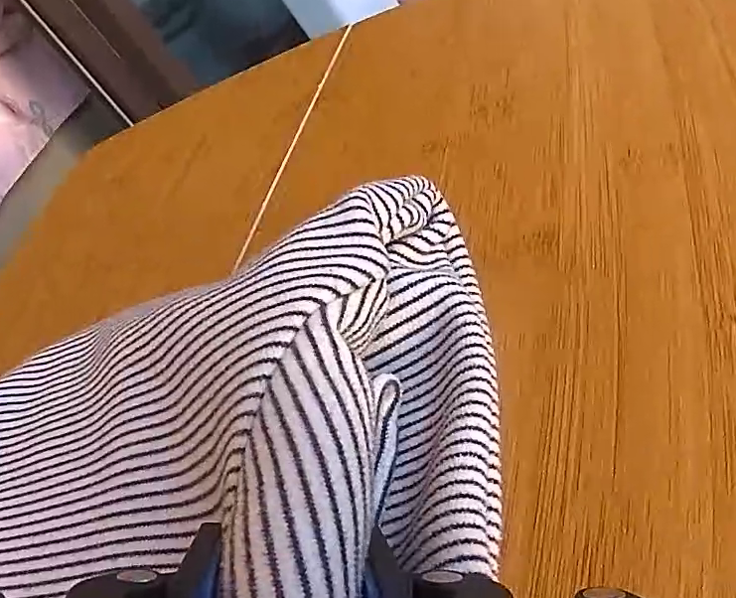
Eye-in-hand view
Q: Compare the depth of the point at (159, 15) and the point at (233, 216). Which is farther?
A: The point at (159, 15)
Q: The tabletop seen at (723, 252) and the point at (728, 562): which is further from the camera?
A: The tabletop seen at (723, 252)
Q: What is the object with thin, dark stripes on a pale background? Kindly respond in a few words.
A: A piece of fabric.
Q: Distance from camera: which is greater, the point at (678, 373) or the point at (416, 94)?
A: The point at (416, 94)
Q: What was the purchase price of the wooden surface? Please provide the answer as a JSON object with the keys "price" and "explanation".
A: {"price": null, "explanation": "The purchase price cannot be determined from the photograph."}
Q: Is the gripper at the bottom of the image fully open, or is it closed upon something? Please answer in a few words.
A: Closed upon something.
